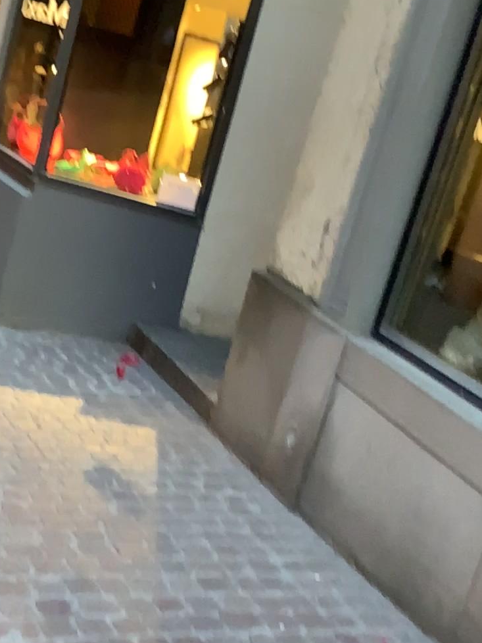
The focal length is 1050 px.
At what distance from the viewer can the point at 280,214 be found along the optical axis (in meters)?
4.31

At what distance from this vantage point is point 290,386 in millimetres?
3834

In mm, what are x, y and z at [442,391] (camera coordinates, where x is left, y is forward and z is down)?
(-597, 3128, 208)

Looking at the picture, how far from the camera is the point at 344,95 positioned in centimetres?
391

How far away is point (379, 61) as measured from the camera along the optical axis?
3.69m

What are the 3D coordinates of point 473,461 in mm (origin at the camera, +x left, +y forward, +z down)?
(-629, 2878, 379)

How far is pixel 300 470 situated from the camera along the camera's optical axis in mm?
3706

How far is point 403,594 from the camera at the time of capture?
3.06 metres

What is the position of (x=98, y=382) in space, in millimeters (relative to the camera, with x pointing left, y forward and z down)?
(679, 4973, 287)

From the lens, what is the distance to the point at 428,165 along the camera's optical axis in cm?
344

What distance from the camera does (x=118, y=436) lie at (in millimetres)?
4166

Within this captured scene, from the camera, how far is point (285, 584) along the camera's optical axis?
10.1ft
